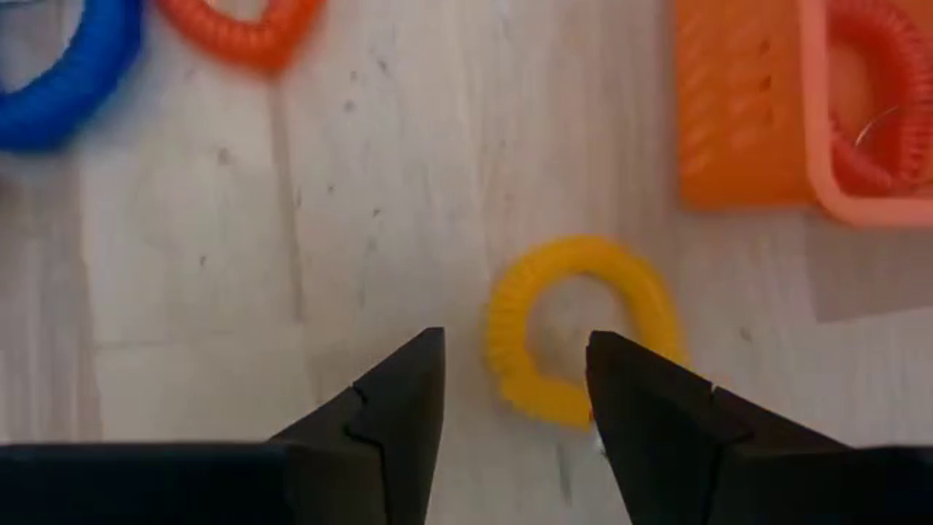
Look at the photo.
Is the orange basket at (736, 108) positioned less than 16 cm from the arm's fingertips? True or false? -> true
